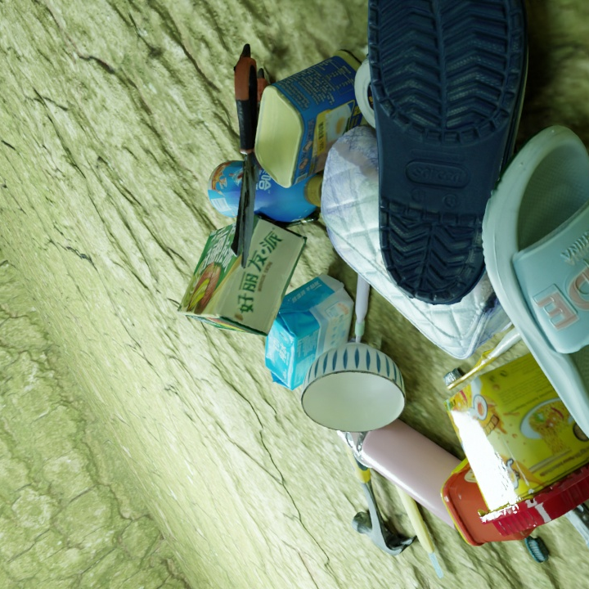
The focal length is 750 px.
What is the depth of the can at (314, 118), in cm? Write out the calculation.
Edge pixels: (348, 51), (283, 186)
Real span across the view ≈ 13.1 cm
Span in pixels = √((348 − 283)² + (186 − 51)²) = 150 px
Depth = focal length × real span ÷ span in pixels = 750 × 13.1 ÷ 150 = 65.5 cm
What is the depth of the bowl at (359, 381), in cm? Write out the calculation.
Edge pixels: (300, 396), (404, 396)
Real span across the view ≈ 11.7 cm
Span in pixels = 404 − 300 = 104 px
Depth = focal length × real span ÷ span in pixels = 750 × 11.7 ÷ 104 = 84.4 cm
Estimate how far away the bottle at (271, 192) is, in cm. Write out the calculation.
Edge pixels: (208, 187), (320, 198)
Real span across the view ≈ 11.7 cm
Span in pixels = √((320 − 208)² + (198 − 187)²) = 113 px
Depth = focal length × real span ÷ span in pixels = 750 × 11.7 ÷ 113 = 77.7 cm
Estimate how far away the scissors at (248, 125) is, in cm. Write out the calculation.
Edge pixels: (248, 44), (245, 263)
Real span across the view ≈ 19.9 cm
Span in pixels = √((248 − 245)² + (263 − 44)²) = 219 px
Depth = focal length × real span ÷ span in pixels = 750 × 19.9 ÷ 219 = 68.2 cm
